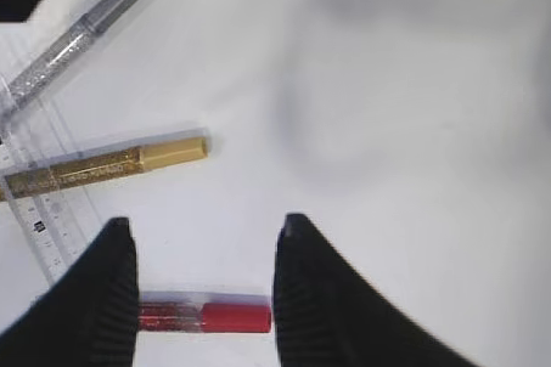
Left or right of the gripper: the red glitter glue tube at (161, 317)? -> Should be left.
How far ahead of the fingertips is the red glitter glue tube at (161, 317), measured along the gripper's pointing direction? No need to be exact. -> The red glitter glue tube at (161, 317) is 0.13 metres ahead.
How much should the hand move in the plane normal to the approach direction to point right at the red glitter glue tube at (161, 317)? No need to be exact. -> The alignment correction needed for the red glitter glue tube at (161, 317) in the tool frame is 0.02 metres to the left and 0.15 metres down.
